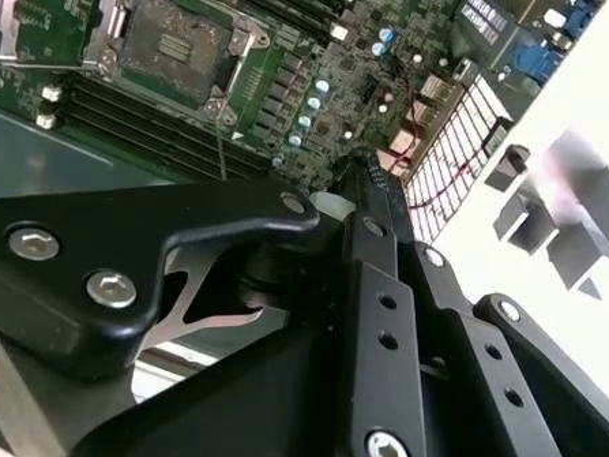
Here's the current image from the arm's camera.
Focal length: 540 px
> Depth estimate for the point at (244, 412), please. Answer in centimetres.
7.0 cm
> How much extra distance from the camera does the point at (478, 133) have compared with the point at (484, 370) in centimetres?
16.5 cm
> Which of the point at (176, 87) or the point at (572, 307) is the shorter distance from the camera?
the point at (176, 87)
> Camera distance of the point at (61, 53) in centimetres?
34.6 cm
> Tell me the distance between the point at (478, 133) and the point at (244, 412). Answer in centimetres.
21.5 cm
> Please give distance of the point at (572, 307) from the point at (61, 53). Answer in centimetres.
43.1 cm
